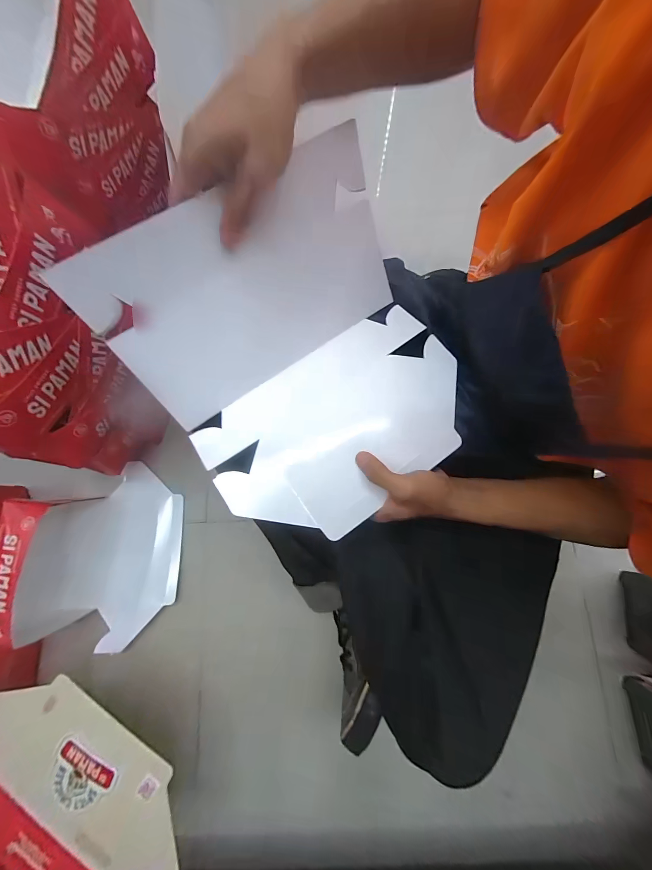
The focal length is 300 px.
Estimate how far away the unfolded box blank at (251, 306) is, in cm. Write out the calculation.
Opposite edges: (177, 204), (341, 539)
Physical size ~ 35.3 cm
Size in the image = sqrt((341 - 177)**2 + (539 - 204)**2) = 373 px
Distance = focal length * physical size / size in the image = 300 * 35.3 / 373 = 28.4 cm
